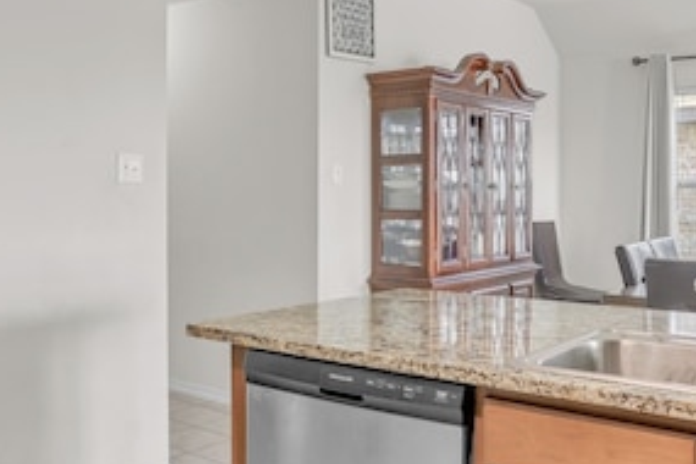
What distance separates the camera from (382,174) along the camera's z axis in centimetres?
450

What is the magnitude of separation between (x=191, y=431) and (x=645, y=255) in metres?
2.83

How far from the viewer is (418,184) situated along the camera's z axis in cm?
438

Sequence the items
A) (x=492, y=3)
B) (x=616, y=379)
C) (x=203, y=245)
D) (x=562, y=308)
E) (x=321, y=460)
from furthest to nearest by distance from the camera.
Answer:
(x=492, y=3) → (x=203, y=245) → (x=562, y=308) → (x=321, y=460) → (x=616, y=379)

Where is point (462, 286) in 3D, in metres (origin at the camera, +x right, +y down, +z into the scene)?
(0.62, 0.29, 4.57)

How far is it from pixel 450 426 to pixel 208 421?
9.22ft

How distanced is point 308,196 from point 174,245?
41.3 inches

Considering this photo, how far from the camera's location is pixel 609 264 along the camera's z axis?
267 inches

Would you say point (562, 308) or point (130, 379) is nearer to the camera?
point (562, 308)

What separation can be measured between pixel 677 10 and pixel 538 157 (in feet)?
4.87

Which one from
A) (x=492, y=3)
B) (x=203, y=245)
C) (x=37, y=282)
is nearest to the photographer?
(x=37, y=282)

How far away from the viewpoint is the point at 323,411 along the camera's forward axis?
1884 millimetres

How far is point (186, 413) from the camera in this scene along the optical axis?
4435 millimetres

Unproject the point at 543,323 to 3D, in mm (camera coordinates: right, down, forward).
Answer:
(502, 233, 2165)

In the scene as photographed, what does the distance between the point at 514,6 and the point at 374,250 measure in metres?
2.61

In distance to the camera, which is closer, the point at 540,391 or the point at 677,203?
the point at 540,391

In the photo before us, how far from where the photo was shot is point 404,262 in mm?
4466

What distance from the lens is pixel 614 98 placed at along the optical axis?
6.67 m

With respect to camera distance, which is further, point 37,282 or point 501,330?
point 37,282

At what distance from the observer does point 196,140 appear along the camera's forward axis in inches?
185

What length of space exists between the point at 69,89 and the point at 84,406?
3.86 feet

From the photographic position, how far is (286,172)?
4273mm

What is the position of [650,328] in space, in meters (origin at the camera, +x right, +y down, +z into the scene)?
(0.75, 0.23, 2.08)
